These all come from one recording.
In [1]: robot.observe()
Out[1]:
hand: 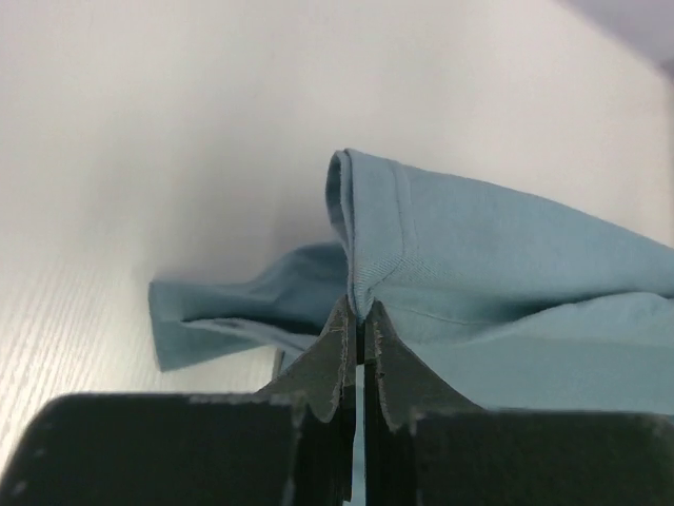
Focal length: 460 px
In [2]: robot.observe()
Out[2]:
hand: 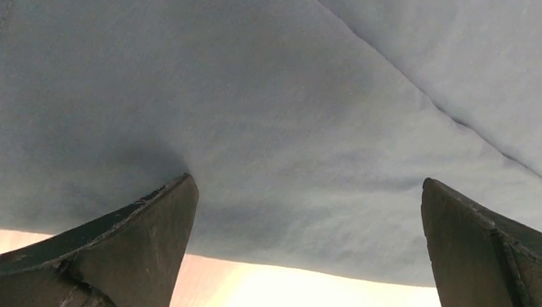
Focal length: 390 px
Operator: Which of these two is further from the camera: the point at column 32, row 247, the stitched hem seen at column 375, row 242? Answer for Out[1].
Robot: The point at column 32, row 247.
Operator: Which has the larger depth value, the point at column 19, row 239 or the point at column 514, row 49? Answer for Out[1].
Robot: The point at column 514, row 49.
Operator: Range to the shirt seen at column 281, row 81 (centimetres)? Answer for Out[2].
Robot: 15.4 cm.
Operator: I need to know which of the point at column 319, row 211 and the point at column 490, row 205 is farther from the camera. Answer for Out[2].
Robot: The point at column 490, row 205.
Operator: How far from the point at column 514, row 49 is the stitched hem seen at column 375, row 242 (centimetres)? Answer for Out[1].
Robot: 47.4 cm.
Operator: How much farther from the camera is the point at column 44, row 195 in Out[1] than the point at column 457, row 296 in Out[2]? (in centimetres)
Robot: 19.3 cm.
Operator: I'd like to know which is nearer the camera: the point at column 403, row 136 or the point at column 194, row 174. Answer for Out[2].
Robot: The point at column 194, row 174.
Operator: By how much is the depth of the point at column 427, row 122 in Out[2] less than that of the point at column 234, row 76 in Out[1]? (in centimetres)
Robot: 17.2 cm.
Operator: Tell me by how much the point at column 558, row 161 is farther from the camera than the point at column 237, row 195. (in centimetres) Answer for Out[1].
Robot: 17.2 cm.
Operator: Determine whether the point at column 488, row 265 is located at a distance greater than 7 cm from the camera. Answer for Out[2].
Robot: Yes.
